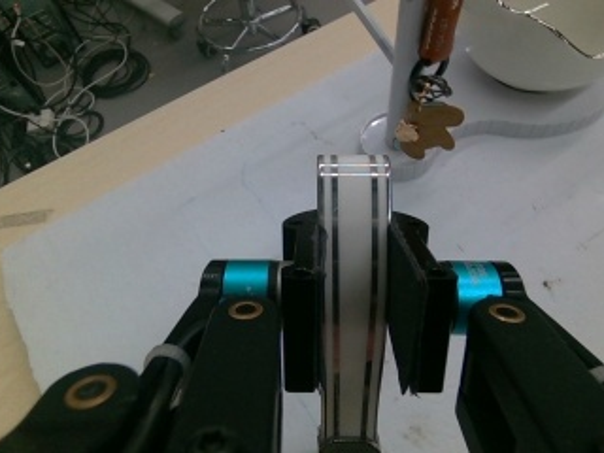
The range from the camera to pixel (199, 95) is 0.399 m.
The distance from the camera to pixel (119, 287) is 0.286 m.
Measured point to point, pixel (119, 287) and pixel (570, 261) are 0.307 m apart.
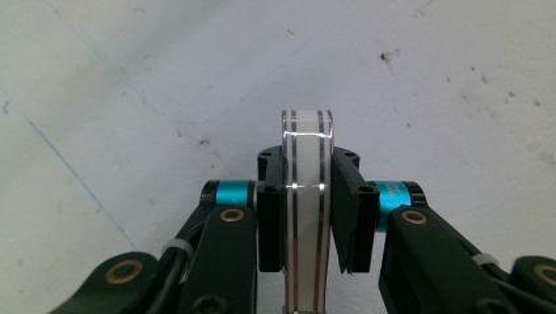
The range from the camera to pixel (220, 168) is 0.152 m.
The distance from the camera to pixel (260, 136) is 0.156 m.
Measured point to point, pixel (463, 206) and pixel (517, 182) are 0.033 m apart.
